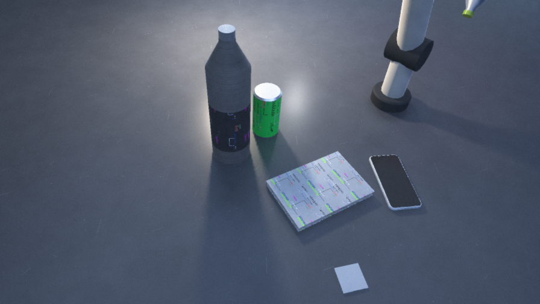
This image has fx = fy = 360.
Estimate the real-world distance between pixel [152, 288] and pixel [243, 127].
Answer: 0.352 m
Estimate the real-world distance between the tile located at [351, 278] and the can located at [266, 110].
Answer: 0.396 m
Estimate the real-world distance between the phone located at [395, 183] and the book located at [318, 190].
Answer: 0.178 m
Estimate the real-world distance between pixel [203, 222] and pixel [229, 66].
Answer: 0.310 m
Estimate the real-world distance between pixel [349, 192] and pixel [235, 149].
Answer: 0.263 m
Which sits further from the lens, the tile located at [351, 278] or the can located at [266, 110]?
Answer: the can
